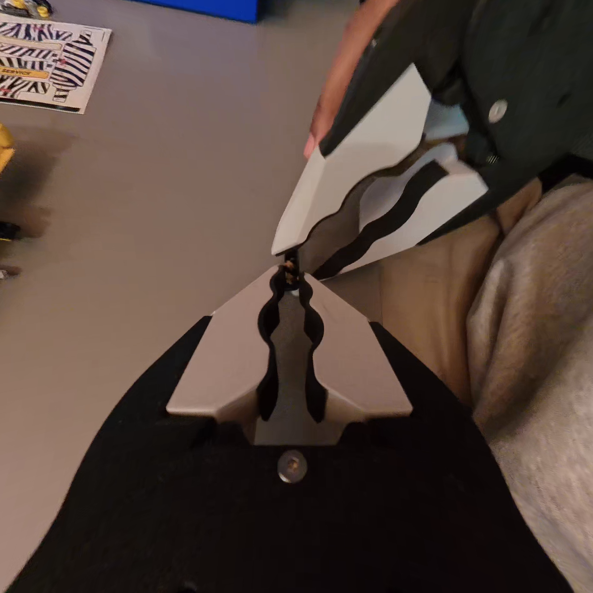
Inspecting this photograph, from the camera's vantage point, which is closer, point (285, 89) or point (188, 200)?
point (188, 200)

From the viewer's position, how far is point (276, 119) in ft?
0.73

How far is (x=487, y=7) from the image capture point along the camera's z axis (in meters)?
0.07

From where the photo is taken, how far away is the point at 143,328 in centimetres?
14.8

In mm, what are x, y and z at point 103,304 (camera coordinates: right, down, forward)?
(-116, 5, 149)

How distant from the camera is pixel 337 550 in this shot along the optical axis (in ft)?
0.13

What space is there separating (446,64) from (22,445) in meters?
0.24

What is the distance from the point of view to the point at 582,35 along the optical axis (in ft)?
0.25

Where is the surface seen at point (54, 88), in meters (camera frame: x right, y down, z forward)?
(-0.191, -0.164, 0.196)

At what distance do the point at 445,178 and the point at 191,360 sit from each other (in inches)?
5.12

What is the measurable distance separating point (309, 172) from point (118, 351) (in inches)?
5.58

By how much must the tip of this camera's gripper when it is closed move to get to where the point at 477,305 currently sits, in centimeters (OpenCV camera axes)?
(14.8, 2.2, 5.0)

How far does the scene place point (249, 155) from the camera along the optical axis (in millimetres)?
204

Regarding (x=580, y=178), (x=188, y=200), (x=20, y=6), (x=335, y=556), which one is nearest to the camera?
(x=335, y=556)

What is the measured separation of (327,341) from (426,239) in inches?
3.72

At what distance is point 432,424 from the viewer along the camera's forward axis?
61 mm

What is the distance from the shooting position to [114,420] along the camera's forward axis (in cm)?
6.2

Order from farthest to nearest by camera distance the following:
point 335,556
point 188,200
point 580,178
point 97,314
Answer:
point 580,178
point 188,200
point 97,314
point 335,556

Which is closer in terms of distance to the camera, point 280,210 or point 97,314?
point 97,314

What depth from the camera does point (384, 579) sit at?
38 millimetres

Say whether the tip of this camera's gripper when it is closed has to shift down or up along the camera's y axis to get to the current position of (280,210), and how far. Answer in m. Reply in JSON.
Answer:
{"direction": "up", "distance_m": 0.052}

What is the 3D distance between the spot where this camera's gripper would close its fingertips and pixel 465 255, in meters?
0.18

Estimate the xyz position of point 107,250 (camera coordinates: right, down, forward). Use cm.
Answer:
(-12.2, -3.0, 16.1)

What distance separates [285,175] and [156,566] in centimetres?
21.6

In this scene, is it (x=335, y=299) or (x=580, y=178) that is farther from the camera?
(x=580, y=178)

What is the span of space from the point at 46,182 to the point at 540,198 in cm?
41.5

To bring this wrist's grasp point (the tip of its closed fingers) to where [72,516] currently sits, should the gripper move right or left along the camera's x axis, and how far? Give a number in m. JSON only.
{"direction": "left", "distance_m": 0.042}
